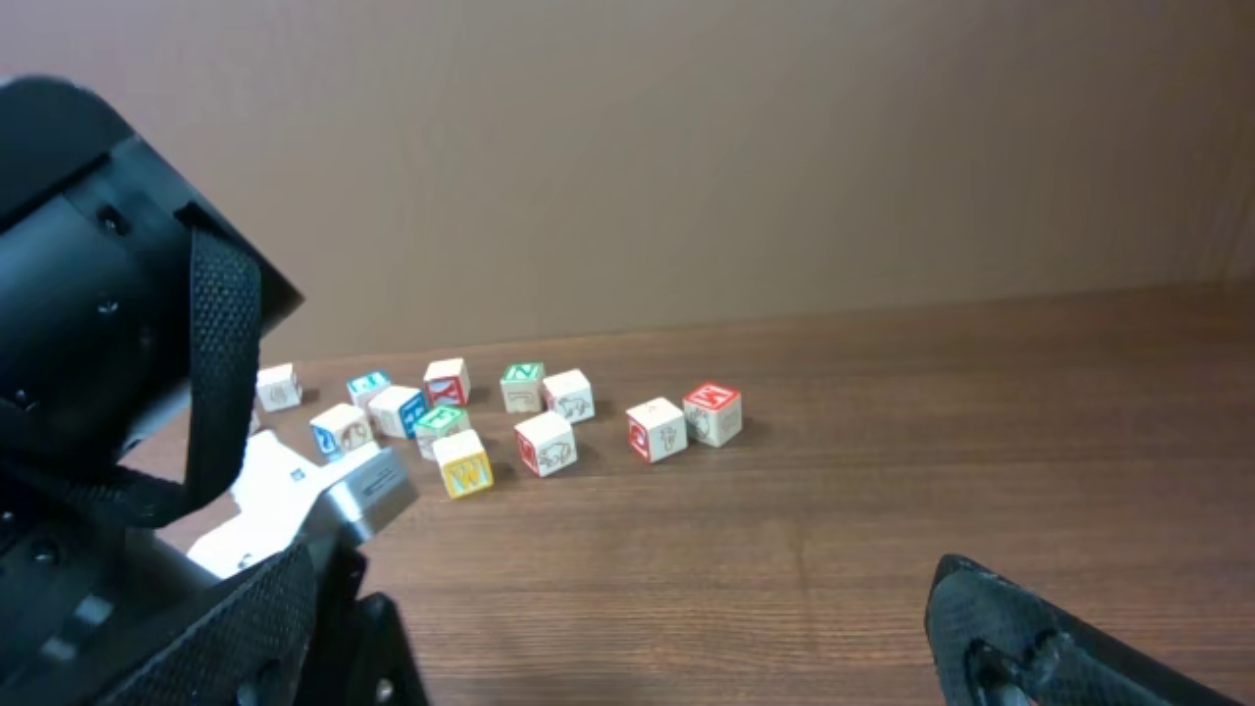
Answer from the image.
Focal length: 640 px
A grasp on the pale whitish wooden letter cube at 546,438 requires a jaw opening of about 1.6 inches.
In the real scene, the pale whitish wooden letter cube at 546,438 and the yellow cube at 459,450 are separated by 2.3 inches, point to point.
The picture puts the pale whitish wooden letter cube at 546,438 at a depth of 16.8 inches.
